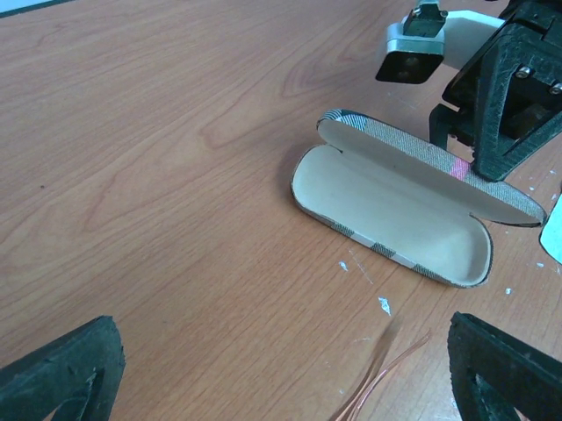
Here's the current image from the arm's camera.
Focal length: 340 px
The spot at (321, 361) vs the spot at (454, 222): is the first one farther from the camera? Nope
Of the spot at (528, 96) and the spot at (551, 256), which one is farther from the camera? The spot at (551, 256)
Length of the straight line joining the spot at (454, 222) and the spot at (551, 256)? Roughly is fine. 11 cm
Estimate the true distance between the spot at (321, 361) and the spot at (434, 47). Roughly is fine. 22 cm
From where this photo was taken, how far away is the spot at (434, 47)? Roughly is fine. 24 cm
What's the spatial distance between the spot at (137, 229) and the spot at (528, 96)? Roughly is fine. 26 cm
